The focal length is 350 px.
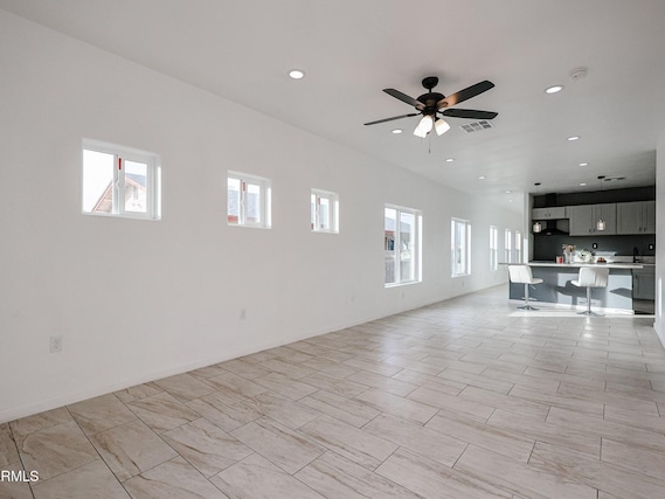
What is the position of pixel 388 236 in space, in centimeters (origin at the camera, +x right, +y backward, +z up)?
(109, -675, 25)

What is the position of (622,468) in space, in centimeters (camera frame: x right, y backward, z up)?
(165, -199, -124)

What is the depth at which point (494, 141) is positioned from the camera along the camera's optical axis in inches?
202

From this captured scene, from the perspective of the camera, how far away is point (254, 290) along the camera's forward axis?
4110 millimetres

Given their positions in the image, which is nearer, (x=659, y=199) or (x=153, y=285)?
(x=153, y=285)

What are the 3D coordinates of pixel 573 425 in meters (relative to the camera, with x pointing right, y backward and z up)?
(1.69, -2.46, -1.24)

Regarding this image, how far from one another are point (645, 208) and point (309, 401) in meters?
9.36

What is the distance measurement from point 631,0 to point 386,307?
5027mm

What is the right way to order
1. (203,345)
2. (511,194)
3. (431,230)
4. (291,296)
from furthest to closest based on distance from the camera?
(511,194) > (431,230) > (291,296) > (203,345)

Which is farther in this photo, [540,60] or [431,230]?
[431,230]

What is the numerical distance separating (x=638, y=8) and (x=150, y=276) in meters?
4.28

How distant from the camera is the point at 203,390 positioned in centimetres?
302

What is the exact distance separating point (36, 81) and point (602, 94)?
5.11m

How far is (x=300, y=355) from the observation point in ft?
13.2

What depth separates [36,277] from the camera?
2.56m

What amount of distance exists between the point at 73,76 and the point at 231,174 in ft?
5.33

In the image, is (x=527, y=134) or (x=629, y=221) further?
(x=629, y=221)

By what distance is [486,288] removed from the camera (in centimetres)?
1106

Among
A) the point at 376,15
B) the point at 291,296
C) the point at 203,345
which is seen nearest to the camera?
the point at 376,15

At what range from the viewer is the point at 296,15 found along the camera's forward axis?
8.02 feet

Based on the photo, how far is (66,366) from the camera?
2691 mm

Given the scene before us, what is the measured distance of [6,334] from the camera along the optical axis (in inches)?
95.5

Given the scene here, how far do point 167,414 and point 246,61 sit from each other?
2974 millimetres
